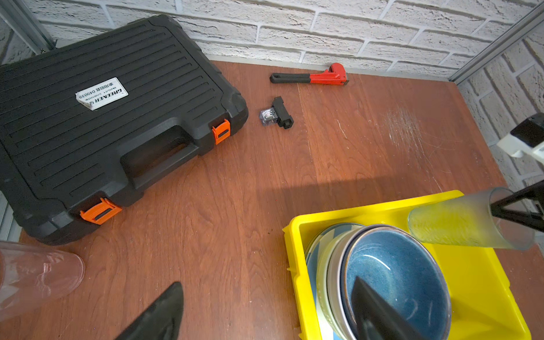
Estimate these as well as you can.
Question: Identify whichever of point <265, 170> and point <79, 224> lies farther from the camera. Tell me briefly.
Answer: Point <265, 170> is farther.

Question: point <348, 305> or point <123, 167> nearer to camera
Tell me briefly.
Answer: Looks like point <348, 305>.

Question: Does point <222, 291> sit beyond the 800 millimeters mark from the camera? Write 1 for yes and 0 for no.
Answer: 0

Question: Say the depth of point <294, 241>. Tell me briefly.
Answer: Approximately 284 millimeters.

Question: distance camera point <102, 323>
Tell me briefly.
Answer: I'd estimate 279 millimeters.

